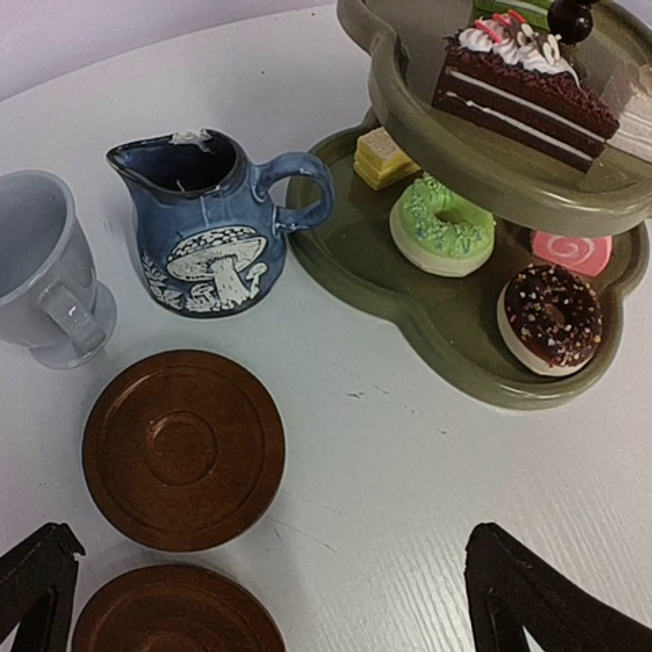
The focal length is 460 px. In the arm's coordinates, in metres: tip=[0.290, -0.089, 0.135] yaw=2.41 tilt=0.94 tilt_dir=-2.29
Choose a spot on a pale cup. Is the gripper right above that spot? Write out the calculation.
Pale cup: at (15, 265)
Spot straight below the gripper: (281, 553)
Error right in the picture ~ -0.150 m
Error up in the picture ~ 0.141 m
Picture right, in the arm's axes = (cos(yaw), sin(yaw)) = (cos(2.41), sin(2.41)) = (-0.744, 0.668)
Picture up, in the arm's axes = (-sin(yaw), cos(yaw)) = (-0.668, -0.744)
Move = error right * picture right + error up * picture up = -0.150 * (-0.744, 0.668) + 0.141 * (-0.668, -0.744) = (0.017, -0.205) m
Goal = tip + move = (0.290, -0.089) + (0.017, -0.205) = (0.307, -0.294) m
Distance to move = sqrt(0.017**2 + (-0.205)**2) = 0.206 m
Lined up (within 0.02 m)? 0.206 >= 0.02, so no
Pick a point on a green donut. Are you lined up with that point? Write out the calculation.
Green donut: at (443, 224)
Spot straight below the gripper: (281, 553)
Error right in the picture ~ 0.099 m
Error up in the picture ~ 0.175 m
Picture right, in the arm's axes = (cos(yaw), sin(yaw)) = (cos(2.41), sin(2.41)) = (-0.744, 0.668)
Picture up, in the arm's axes = (-sin(yaw), cos(yaw)) = (-0.668, -0.744)
Move = error right * picture right + error up * picture up = 0.099 * (-0.744, 0.668) + 0.175 * (-0.668, -0.744) = (-0.191, -0.064) m
Goal = tip + move = (0.290, -0.089) + (-0.191, -0.064) = (0.099, -0.153) m
Distance to move = sqrt((-0.191)**2 + (-0.064)**2) = 0.201 m
Lined up (within 0.02 m)? 0.201 >= 0.02, so no
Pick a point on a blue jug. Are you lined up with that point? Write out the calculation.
Blue jug: at (208, 224)
Spot straight below the gripper: (281, 553)
Error right in the picture ~ -0.034 m
Error up in the picture ~ 0.150 m
Picture right, in the arm's axes = (cos(yaw), sin(yaw)) = (cos(2.41), sin(2.41)) = (-0.744, 0.668)
Picture up, in the arm's axes = (-sin(yaw), cos(yaw)) = (-0.668, -0.744)
Move = error right * picture right + error up * picture up = -0.034 * (-0.744, 0.668) + 0.150 * (-0.668, -0.744) = (-0.075, -0.134) m
Goal = tip + move = (0.290, -0.089) + (-0.075, -0.134) = (0.215, -0.223) m
Distance to move = sqrt((-0.075)**2 + (-0.134)**2) = 0.154 m
Lined up (within 0.02 m)? 0.154 >= 0.02, so no
